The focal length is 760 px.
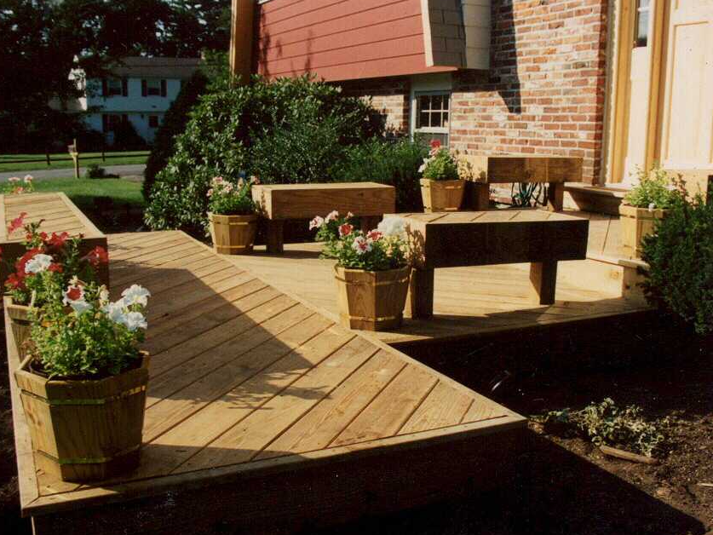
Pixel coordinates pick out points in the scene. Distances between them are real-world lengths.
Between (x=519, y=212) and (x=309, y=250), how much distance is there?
2811mm

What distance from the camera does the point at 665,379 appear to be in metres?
4.90

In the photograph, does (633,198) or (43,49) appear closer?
(633,198)

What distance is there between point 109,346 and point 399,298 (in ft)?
7.10

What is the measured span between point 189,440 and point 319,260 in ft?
13.2

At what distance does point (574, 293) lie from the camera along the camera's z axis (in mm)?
5598

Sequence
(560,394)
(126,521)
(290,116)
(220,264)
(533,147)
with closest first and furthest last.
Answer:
(126,521) < (560,394) < (220,264) < (533,147) < (290,116)

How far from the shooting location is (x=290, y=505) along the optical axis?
290 cm

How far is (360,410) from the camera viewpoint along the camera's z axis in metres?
3.38

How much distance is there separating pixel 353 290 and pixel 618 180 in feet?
13.2

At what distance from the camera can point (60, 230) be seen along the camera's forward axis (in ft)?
16.6

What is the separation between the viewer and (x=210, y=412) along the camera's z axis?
3.35 m

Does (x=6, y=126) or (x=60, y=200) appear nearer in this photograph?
(x=60, y=200)

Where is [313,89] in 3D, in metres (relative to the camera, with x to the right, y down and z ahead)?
(-0.62, -2.57, 11.05)

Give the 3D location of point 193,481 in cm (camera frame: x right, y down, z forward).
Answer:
(-58, 76, 270)

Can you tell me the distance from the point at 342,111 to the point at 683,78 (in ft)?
18.3

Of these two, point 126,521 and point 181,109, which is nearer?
point 126,521

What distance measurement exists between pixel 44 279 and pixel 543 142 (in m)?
5.82

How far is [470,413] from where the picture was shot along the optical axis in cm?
333

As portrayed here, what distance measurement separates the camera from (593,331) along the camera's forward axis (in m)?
4.92

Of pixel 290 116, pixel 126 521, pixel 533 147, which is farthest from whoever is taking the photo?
pixel 290 116

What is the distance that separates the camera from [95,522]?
2.60 metres

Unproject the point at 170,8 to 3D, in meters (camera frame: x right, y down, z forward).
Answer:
(-14.53, -20.22, 59.57)
